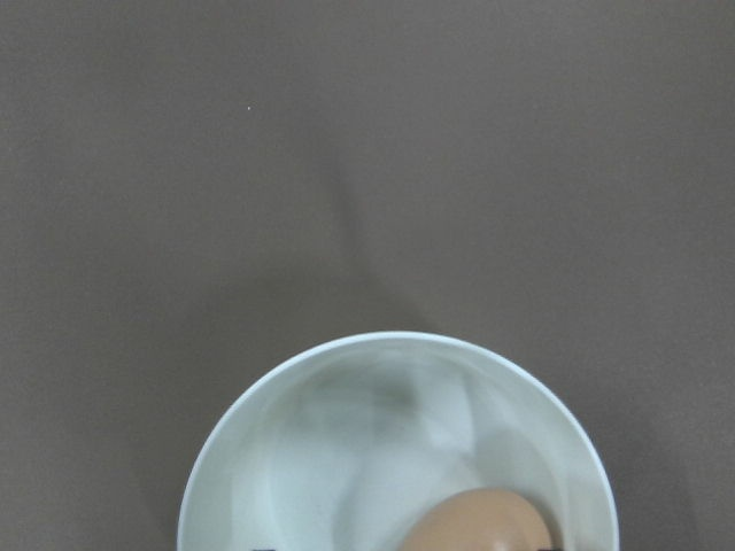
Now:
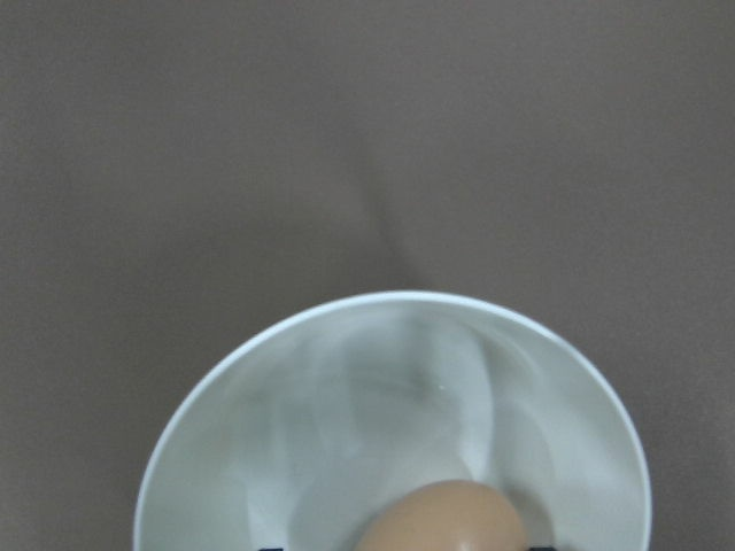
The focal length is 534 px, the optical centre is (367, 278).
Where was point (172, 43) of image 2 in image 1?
[228, 103]
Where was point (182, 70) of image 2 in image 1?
[235, 128]
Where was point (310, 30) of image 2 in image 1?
[351, 95]
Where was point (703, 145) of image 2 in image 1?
[699, 201]
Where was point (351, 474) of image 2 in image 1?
[380, 493]
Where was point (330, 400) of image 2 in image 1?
[362, 425]
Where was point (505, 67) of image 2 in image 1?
[523, 130]
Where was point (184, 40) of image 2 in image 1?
[238, 101]
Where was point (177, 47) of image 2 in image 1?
[232, 107]
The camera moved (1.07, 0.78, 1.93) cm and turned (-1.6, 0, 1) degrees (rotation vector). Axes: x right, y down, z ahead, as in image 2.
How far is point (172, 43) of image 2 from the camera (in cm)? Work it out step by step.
In image 1: (228, 103)
Lens distortion: small
Corrected for the turn = (228, 103) rotated by (1.6, 0, -1) degrees = (223, 89)
Shift in x = 223 − 172 = 51 px
Pixels from centre = 223 − 367 = -144 px
Depth = (focal length × move right − pixels from centre × move ahead) ÷ shift = (534 × 1.07 − (-144) × 1.93) ÷ 51 = (571.38 − (-277.92)) ÷ 51 = 849.3 ÷ 51 = 16.7 cm
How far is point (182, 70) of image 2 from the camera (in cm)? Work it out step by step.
In image 1: (235, 128)
Lens distortion: small
Corrected for the turn = (235, 128) rotated by (1.6, 0, -1) degrees = (231, 114)
Shift in x = 231 − 182 = 49 px
Pixels from centre = 231 − 367 = -136 px
Depth = (focal length × move right − pixels from centre × move ahead) ÷ shift = (534 × 1.07 − (-136) × 1.93) ÷ 49 = (571.38 − (-262.48)) ÷ 49 = 833.86 ÷ 49 = 17.0 cm
